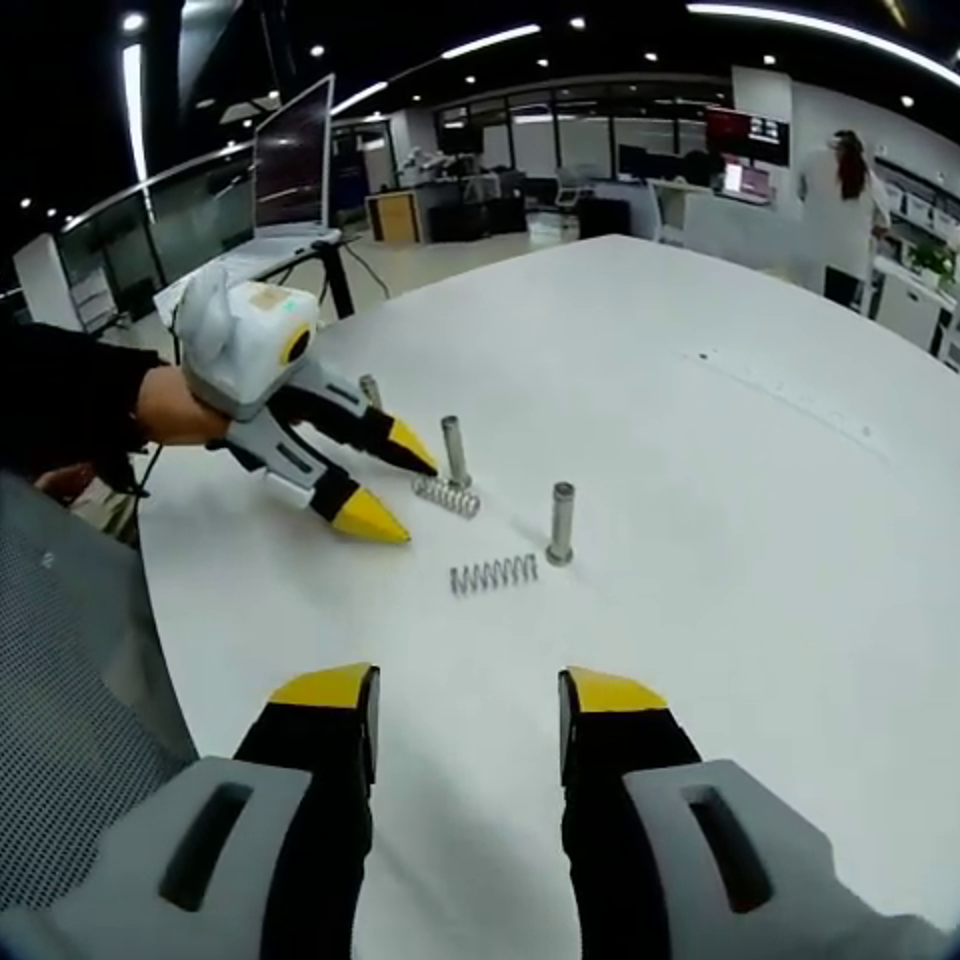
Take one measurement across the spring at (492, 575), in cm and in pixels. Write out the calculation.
Physical size ≈ 5.3 cm
Endpoints: (450, 583), (536, 567)
Size in the image = √((536 − 450)² + (583 − 567)²) = 87 px
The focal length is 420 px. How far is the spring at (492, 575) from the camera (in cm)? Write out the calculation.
Depth = focal length × physical size / size in the image = 420 × 5.3 / 87 = 25.6 cm
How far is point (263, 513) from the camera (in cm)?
32.0
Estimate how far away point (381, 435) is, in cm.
29.1
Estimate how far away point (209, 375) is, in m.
0.200
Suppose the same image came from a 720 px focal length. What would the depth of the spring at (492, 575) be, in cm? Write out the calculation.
Depth = focal length × physical size / size in the image = 720 × 5.3 / 87 = 43.9 cm
